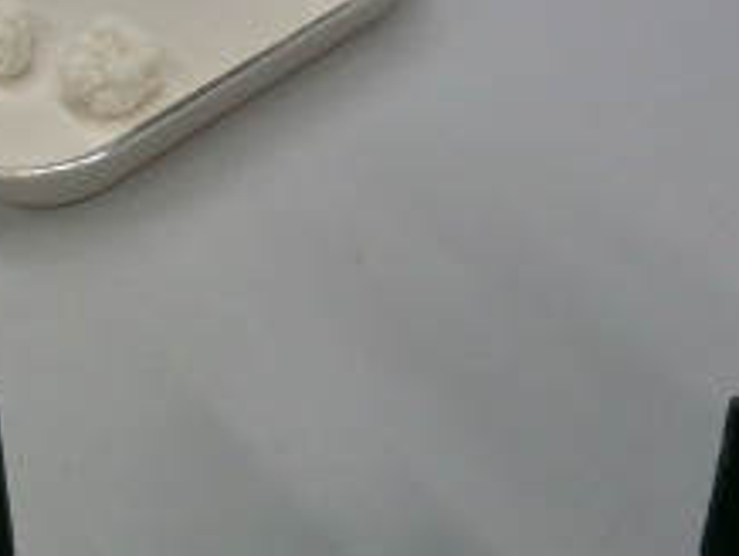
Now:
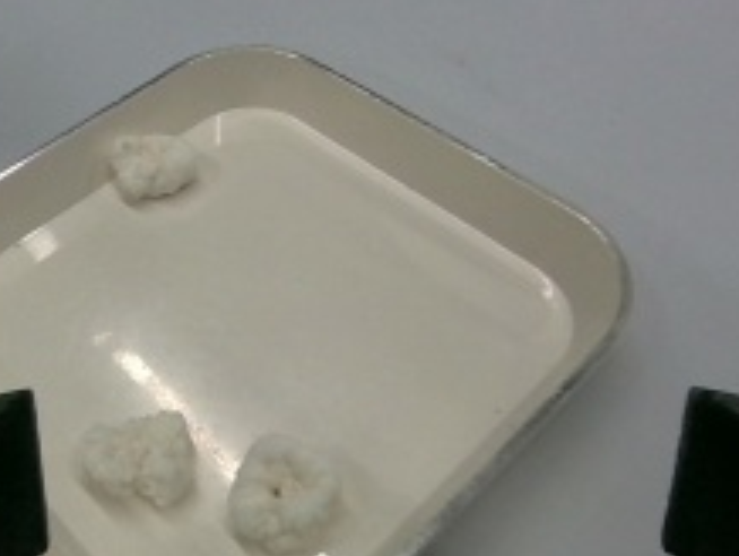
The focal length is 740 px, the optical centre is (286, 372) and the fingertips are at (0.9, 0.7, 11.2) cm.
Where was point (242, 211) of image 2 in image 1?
out of view
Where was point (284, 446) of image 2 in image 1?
[113, 22]
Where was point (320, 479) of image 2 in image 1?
[140, 49]
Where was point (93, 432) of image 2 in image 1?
out of view
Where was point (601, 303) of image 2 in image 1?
out of view
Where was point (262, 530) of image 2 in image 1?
[86, 85]
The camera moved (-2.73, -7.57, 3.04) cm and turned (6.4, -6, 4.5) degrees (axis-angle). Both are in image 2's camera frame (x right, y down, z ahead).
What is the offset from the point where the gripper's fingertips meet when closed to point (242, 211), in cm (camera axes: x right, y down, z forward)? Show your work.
In image 1: out of view, so can't triangulate
Depth by eye ≈ 21.2 cm
Right of the camera = (x - centre x) * depth / focal length = (242 - 286) * 21.2 / 740 = -1.3 cm
Down from the camera = (y - centre y) * depth / focal length = (211 - 372) * 21.2 / 740 = -4.6 cm
Offset = (right, down, depth) - fingertips = (-1.3, -4.6, 21.2) - (0.9, 0.7, 11.2) = (-2.2, -5.3, 10.0) cm
Between the fingers? no
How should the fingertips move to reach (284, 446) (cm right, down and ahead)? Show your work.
In image 1: (113, 22)
Lens distortion: small
Without the rotation = (113, 22) rotated by (-6.4, 6, -4.5) degrees = (177, 135)
Shift in y = 135 - 446 = -311 px
Pixels from centre = 135 - 372 = -237 px
Depth = (focal length * move down - pixels from centre * move ahead) / shift = (740 * (-7.57) - (-237) * 3.04) / (-311) = (-5601.8 - (-720.48)) / (-311) = -4881.32 / (-311) = 15.7 cm
Right of the camera = (x - centre x) * depth / focal length = (284 - 286) * 15.7 / 740 = 0.0 cm
Down from the camera = (y - centre y) * depth / focal length = (446 - 372) * 15.7 / 740 = 1.6 cm
Offset = (right, down, depth) - fingertips = (0.0, 1.6, 15.7) - (0.9, 0.7, 11.2) = (-0.9, 0.9, 4.5) cm
Between the fingers? no
